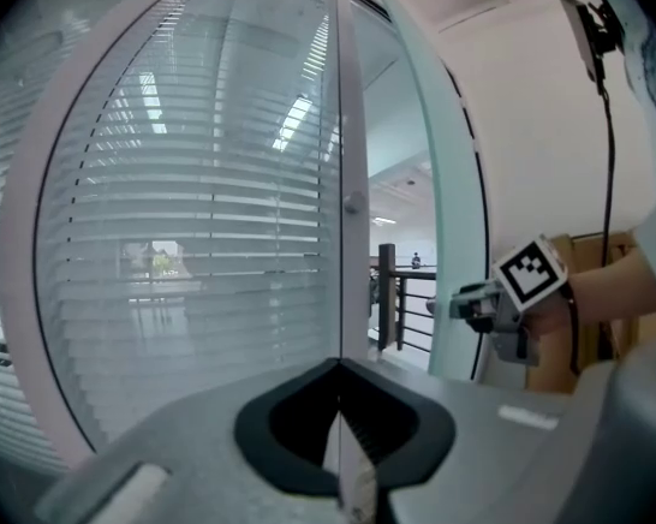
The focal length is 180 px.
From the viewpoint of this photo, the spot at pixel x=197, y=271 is 16.8 cm away.
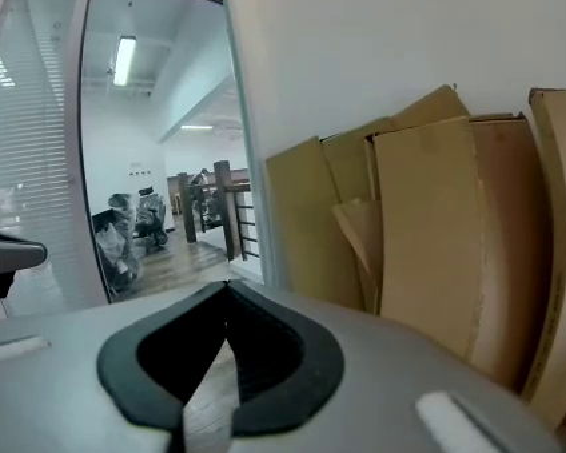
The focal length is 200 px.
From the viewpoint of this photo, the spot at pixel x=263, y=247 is 121.5 cm away.
